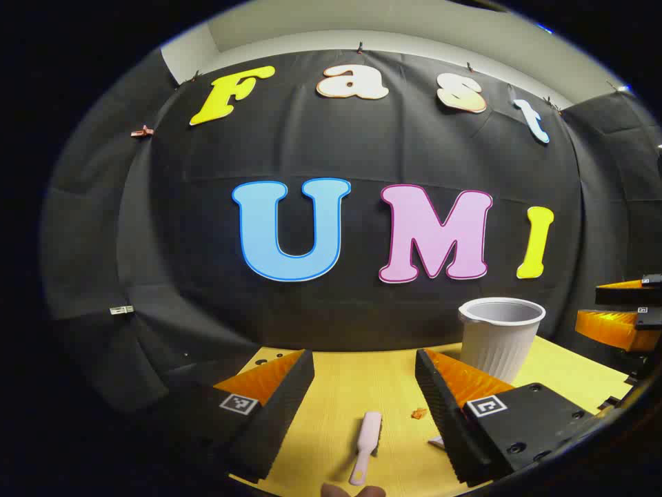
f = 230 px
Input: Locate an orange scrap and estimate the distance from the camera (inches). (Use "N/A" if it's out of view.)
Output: (418, 413), 12.8 inches
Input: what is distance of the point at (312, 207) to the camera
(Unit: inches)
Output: Roughly 23.4 inches
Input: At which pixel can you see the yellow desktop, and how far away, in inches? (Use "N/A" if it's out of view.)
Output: (340, 386), 19.1 inches
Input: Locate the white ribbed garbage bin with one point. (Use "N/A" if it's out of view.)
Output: (500, 338)
